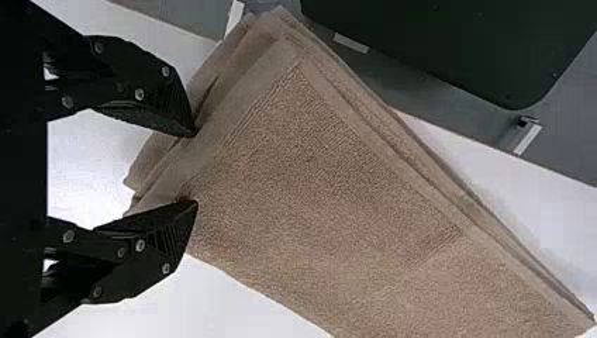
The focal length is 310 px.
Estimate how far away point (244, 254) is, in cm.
24.2
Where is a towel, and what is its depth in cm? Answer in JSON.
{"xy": [345, 224], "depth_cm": 24.1}
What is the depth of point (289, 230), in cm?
23.8
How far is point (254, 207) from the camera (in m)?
0.223
